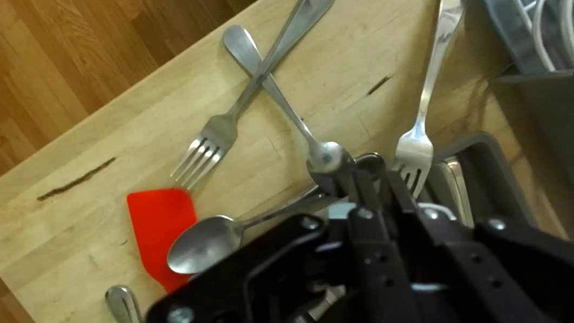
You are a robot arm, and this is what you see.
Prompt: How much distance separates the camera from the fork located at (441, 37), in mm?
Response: 290mm

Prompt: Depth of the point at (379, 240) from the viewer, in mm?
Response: 107mm

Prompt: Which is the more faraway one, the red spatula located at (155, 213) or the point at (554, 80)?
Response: the red spatula located at (155, 213)

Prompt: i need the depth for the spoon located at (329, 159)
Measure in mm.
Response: 311mm

